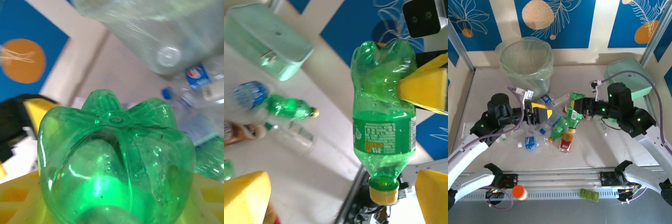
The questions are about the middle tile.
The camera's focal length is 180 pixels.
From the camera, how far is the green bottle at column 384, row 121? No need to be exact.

About 0.16 m.

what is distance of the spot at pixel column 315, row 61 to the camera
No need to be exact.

About 0.80 m.

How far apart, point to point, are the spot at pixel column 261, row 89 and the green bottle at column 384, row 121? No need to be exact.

About 0.38 m.

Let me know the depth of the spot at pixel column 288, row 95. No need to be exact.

About 0.61 m.

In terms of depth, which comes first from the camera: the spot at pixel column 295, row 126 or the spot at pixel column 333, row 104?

The spot at pixel column 295, row 126.

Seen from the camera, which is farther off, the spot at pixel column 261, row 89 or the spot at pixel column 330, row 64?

The spot at pixel column 330, row 64.

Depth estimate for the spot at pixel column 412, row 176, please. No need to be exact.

About 0.45 m.

